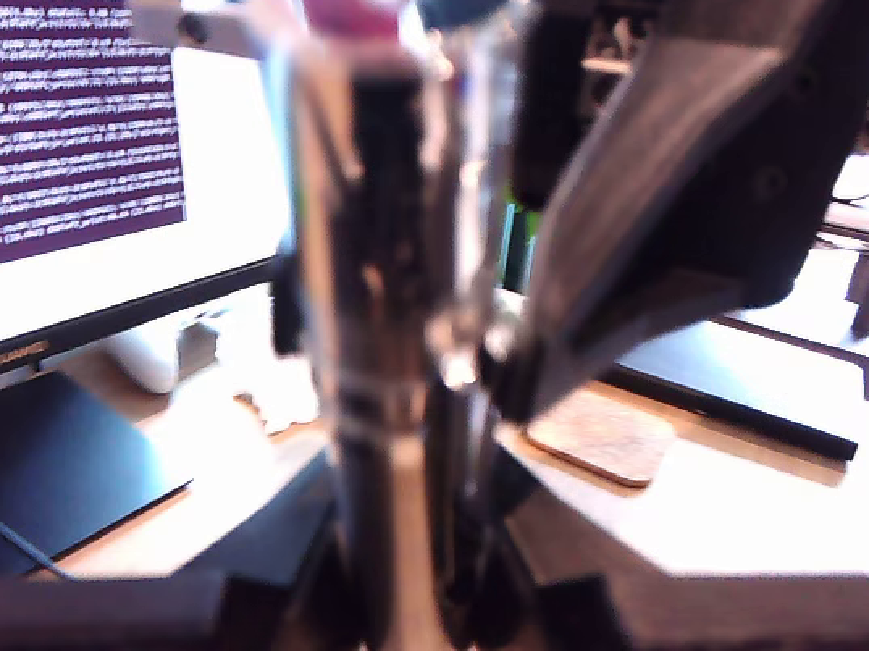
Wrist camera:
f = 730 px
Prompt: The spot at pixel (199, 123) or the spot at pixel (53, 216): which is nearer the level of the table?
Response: It's the spot at pixel (53, 216).

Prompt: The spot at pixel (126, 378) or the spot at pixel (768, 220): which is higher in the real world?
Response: The spot at pixel (768, 220) is higher.

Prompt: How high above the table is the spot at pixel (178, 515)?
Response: It's 0.000 meters up.

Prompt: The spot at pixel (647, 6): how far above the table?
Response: Its height is 0.335 meters.

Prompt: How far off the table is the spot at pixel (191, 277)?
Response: Its height is 0.133 meters.

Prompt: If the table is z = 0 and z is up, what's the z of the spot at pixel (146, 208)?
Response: Its height is 0.184 meters.

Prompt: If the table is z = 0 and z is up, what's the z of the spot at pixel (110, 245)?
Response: It's 0.168 meters up.

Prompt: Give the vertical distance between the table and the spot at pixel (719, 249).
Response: Its height is 0.300 meters.

